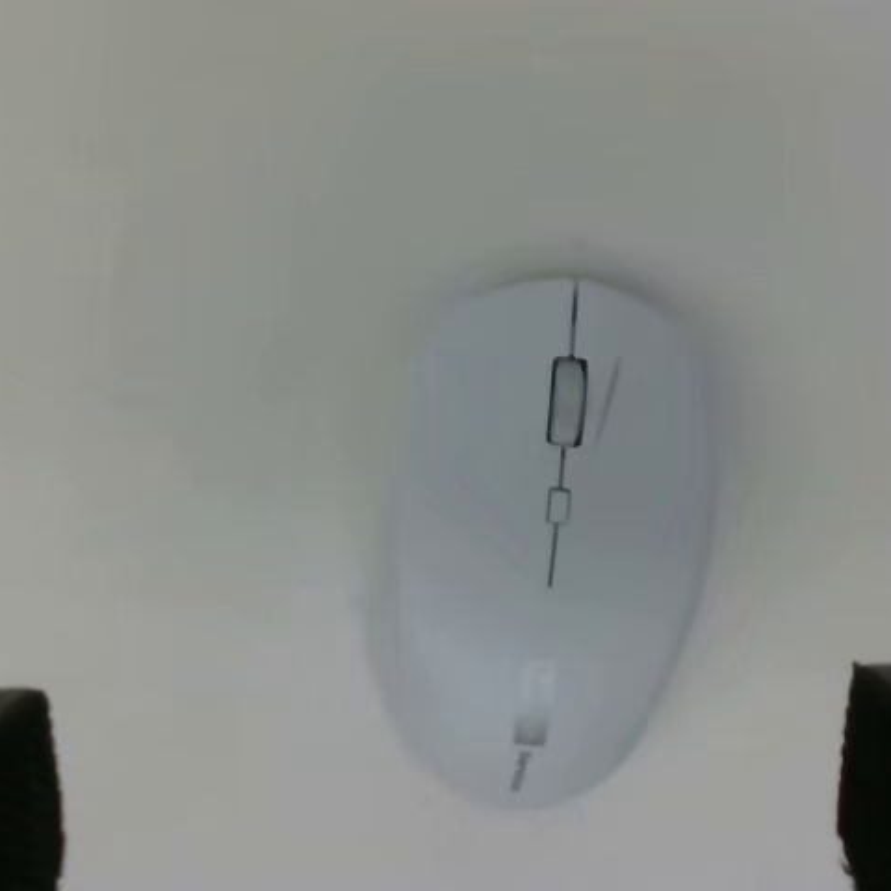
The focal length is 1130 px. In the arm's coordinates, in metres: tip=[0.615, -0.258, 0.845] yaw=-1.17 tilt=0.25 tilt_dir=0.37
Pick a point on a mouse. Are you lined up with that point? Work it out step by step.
Mouse: at (548, 535)
Going straight down, the gripper lands at: (405, 521)
Gap right in the image: about 0.027 m
Gap up in the image: about -0.002 m
Image right, in the arm's axes = (cos(yaw), sin(yaw)) = (cos(-1.17), sin(-1.17)) = (0.390, -0.921)
Image up, in the arm's axes = (-sin(yaw), cos(yaw)) = (0.921, 0.390)
Move = gap right * image right + gap up * image up = 0.027 * (0.390, -0.921) + (-0.002) * (0.921, 0.390) = (0.009, -0.026) m
Goal = tip + move = (0.615, -0.258) + (0.009, -0.026) = (0.624, -0.284) m
Length of the move = sqrt(0.009^2 + (-0.026)^2) = 0.028 m
Lined up (within 0.02 m)? 0.028 >= 0.02, so no
